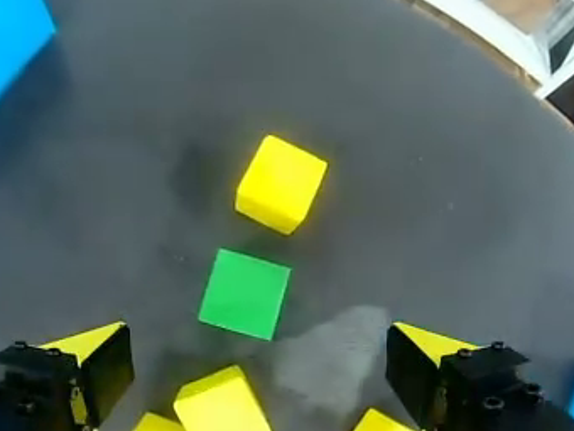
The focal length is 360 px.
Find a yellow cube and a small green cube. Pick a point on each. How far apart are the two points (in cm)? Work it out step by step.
Yellow cube: at (218, 409), depth ~ 11.8 cm
Small green cube: at (245, 291), depth ~ 13.4 cm
Difference in the image plane ~ 4.5 cm
Depth difference = 13.4 - 11.8 = 1.6 cm
Straight-line distance = sqrt(difference in the image plane**2 + depth difference**2) = sqrt(4.5**2 + 1.6**2) = 4.8 cm
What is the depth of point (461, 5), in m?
1.085
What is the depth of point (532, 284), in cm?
17.8
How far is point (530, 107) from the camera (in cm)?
22.0
